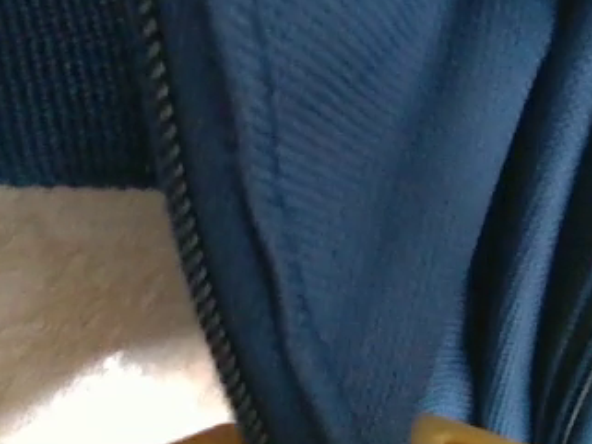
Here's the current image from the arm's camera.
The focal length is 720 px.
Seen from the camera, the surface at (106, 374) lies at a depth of 10.2 cm.
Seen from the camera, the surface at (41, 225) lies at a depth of 8.6 cm.
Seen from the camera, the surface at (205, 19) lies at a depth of 6.2 cm.
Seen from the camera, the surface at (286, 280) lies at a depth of 7.0 cm.
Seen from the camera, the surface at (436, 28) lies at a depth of 7.9 cm.
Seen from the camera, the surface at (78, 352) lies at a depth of 9.7 cm.
